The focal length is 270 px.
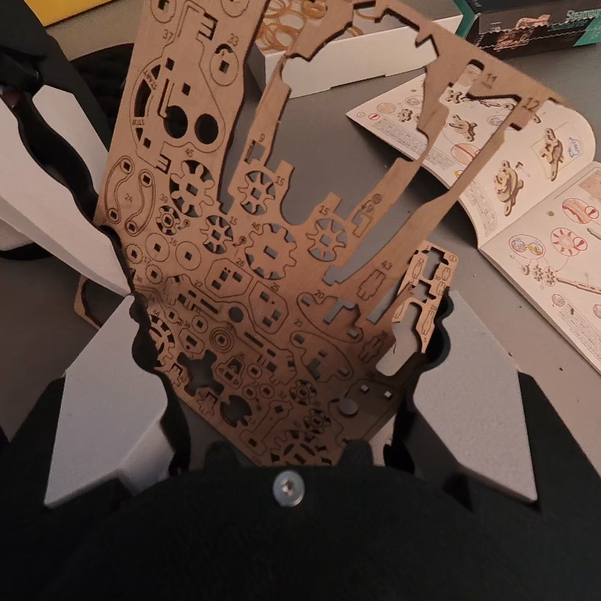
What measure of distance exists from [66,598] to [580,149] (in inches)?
13.50

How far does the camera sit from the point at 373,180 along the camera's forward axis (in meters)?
0.203

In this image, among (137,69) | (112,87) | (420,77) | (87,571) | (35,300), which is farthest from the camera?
(420,77)

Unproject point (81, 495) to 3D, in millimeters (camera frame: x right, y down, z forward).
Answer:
(-43, 38, 52)

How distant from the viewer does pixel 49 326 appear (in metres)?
0.151

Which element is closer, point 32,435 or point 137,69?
point 32,435

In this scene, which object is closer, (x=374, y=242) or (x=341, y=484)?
(x=341, y=484)

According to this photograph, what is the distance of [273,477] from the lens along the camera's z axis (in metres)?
0.052

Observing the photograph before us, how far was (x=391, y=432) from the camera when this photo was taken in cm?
15.1

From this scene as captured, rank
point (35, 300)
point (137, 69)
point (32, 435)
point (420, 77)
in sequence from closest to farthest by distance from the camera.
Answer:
point (32, 435) → point (137, 69) → point (35, 300) → point (420, 77)

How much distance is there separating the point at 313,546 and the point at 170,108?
0.143 m

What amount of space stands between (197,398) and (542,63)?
16.13 inches

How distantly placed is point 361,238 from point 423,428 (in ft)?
0.213

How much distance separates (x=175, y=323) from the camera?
0.131 metres

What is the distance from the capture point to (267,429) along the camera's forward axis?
0.430 ft

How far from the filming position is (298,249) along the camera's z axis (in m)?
0.107

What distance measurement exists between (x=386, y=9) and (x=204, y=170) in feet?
0.256

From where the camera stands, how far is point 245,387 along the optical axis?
13.0 centimetres

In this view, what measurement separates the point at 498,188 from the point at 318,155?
0.127 meters

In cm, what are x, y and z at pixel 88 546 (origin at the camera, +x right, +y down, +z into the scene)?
(-3.4, 4.0, 4.2)

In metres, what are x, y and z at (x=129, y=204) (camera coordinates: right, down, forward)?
(-0.078, -0.043, 0.121)

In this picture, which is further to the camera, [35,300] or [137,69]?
[35,300]

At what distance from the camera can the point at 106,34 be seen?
0.743ft
